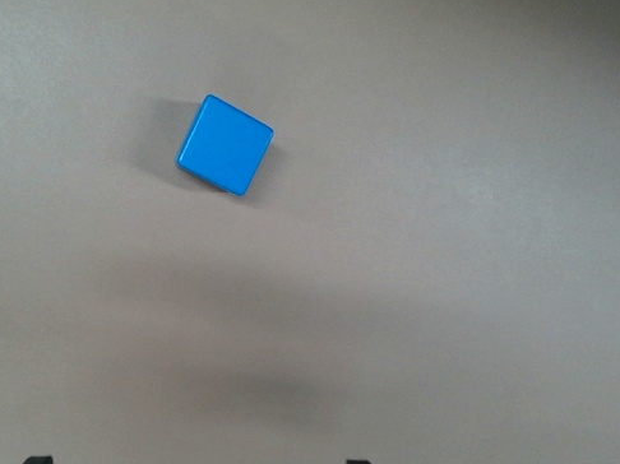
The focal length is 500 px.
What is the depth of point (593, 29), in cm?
39.5
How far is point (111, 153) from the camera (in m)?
0.357
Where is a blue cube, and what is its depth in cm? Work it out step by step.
Location: (226, 145)
Edges: (206, 182), (242, 111)
Span in pixels = √((242 - 206)² + (182 - 111)²) = 80 px
True span ≈ 5.1 cm
Depth = focal length · true span / span in pixels = 500 · 5.1 / 80 = 31.9 cm
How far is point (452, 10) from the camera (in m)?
0.372
